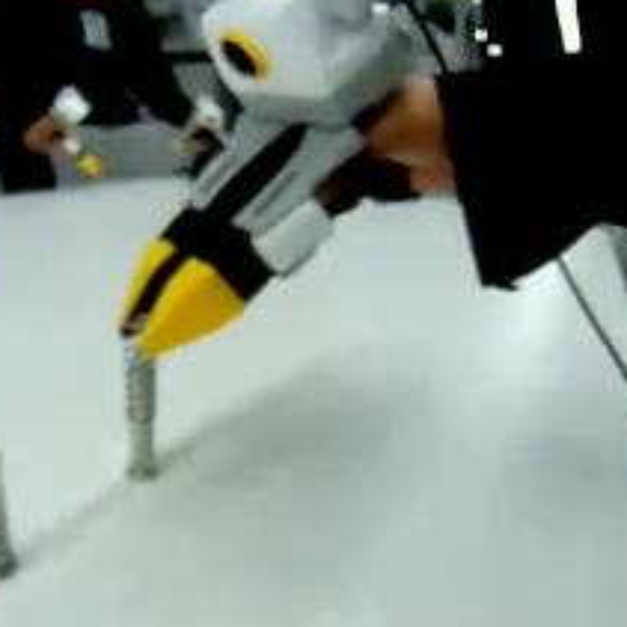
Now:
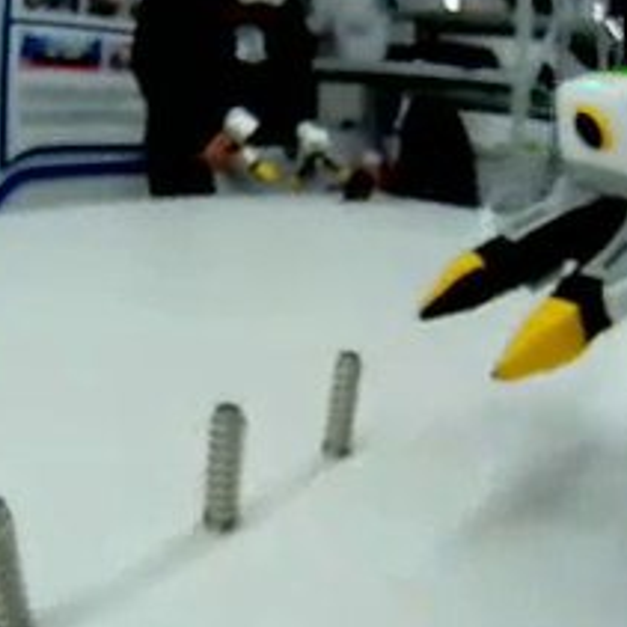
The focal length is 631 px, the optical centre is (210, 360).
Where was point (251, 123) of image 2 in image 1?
[82, 111]
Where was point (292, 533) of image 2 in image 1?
[86, 567]
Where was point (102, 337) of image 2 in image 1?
out of view
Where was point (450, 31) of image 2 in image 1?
hidden
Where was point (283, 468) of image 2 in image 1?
[85, 495]
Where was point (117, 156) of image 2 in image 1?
out of view
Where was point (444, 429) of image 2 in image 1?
[264, 430]
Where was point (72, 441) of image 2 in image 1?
out of view
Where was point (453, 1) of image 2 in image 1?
out of view
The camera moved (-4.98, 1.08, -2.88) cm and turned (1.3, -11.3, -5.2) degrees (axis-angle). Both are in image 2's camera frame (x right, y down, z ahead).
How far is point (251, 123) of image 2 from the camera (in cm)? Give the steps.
Same point in image 1: (82, 111)
Lens distortion: too large to triangulate
Depth ≈ 145.6 cm
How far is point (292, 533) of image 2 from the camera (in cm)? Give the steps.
Same point in image 1: (86, 567)
Lens distortion: too large to triangulate
Depth ≈ 27.1 cm
